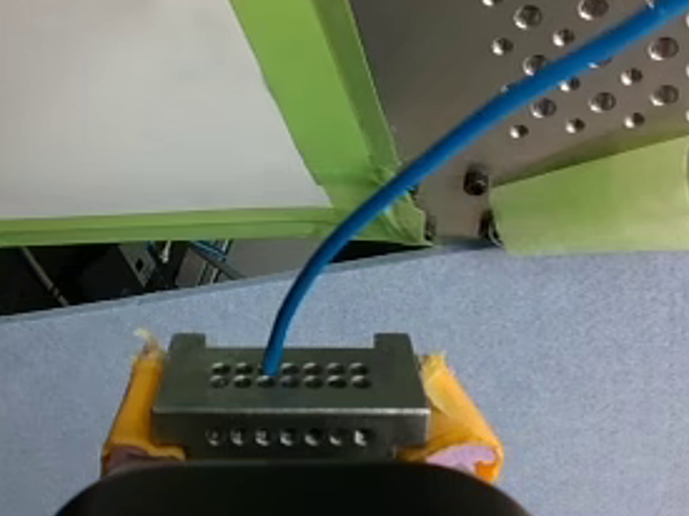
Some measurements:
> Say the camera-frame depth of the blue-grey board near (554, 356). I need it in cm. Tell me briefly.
The camera is 40.8cm from the blue-grey board near (554, 356).
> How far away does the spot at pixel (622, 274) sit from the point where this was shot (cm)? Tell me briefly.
Close to 36.5cm.
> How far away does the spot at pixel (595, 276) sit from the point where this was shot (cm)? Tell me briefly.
Roughly 36.7cm from the viewpoint.
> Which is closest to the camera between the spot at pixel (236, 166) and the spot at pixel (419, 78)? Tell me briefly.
That would be the spot at pixel (419, 78).
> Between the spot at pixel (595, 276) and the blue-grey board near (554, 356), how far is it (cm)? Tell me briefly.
6.0cm or so.
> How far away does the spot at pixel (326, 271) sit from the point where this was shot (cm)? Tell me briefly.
Estimated at 38.2cm.
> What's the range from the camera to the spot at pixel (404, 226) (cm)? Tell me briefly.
36.2cm from the camera.
